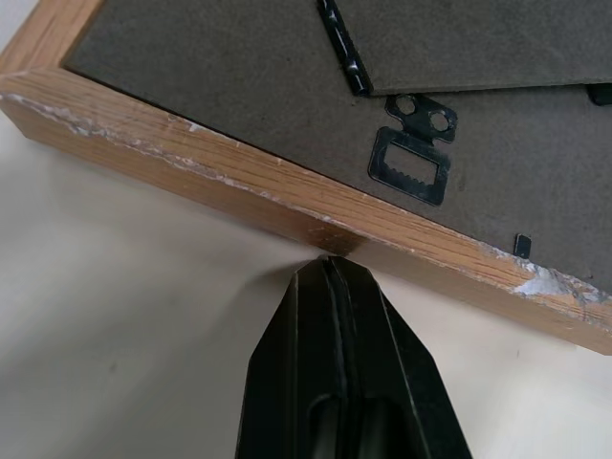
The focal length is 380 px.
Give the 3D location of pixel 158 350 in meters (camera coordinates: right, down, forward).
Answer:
(-0.033, 0.028, 0.088)

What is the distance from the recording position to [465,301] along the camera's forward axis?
0.10 m

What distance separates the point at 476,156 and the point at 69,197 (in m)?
0.11

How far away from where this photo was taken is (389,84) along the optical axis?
0.318ft

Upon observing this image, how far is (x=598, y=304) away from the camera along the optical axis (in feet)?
0.32

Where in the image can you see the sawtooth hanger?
(409,165)

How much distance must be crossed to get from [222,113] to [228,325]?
0.164 ft

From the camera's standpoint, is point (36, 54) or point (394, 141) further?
point (394, 141)

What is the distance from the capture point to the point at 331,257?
0.08 m

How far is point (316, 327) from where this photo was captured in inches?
2.59

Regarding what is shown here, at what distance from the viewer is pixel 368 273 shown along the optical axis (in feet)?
0.24

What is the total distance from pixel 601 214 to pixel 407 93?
73 mm

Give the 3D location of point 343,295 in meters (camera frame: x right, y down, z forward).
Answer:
(0.008, 0.012, 0.071)

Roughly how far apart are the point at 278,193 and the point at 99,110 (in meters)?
0.04

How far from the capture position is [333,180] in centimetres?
8.6

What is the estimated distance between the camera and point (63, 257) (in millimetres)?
86

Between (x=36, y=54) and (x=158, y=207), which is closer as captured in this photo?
(x=36, y=54)
